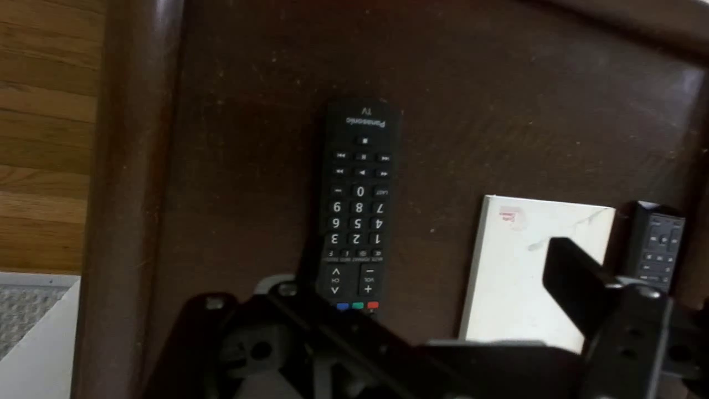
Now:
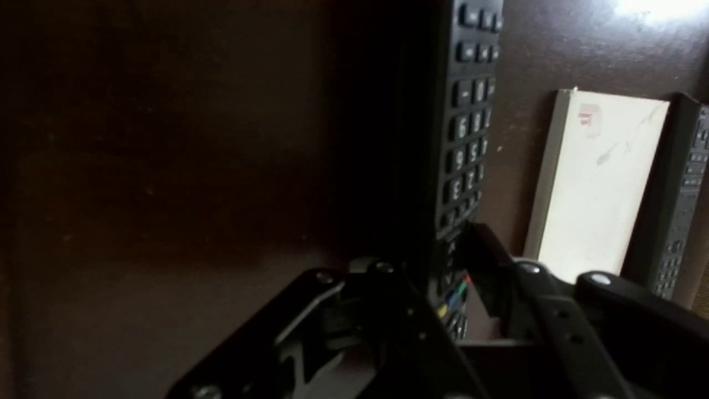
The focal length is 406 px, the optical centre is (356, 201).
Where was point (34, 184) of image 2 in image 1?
[164, 223]
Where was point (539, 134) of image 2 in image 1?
[469, 224]
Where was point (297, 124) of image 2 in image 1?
[284, 206]
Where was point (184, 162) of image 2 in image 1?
[226, 220]
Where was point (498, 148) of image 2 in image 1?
[431, 230]
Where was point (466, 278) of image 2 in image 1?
[376, 307]
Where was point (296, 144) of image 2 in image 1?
[283, 216]
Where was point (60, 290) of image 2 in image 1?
[166, 270]
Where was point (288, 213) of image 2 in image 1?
[277, 251]
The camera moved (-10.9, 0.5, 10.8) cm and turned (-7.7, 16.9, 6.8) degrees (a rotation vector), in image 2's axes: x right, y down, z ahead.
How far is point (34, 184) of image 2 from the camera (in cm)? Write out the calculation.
In image 1: (164, 223)
Lens distortion: small
Without the rotation = (164, 223) rotated by (7.7, -16.9, -6.8) degrees = (-10, 203)
Parallax in x = -10 - 34 = -44 px
Pixels from centre = -10 - 356 = -366 px
Depth = (focal length * move right - pixels from centre * move ahead) / parallax = (406 * (-10.9) - (-366) * 10.8) / (-44) = (-4425.4 - (-3952.8)) / (-44) = -472.6 / (-44) = 10.7 cm
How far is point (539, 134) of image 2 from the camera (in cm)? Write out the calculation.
In image 1: (469, 224)
Lens distortion: small
Without the rotation = (469, 224) rotated by (7.7, -16.9, -6.8) degrees = (345, 163)
Parallax in x = 345 - 539 = -194 px
Pixels from centre = 345 - 356 = -11 px
Depth = (focal length * move right - pixels from centre * move ahead) / parallax = (406 * (-10.9) - (-11) * 10.8) / (-194) = (-4425.4 - (-118.8)) / (-194) = -4306.6 / (-194) = 22.2 cm
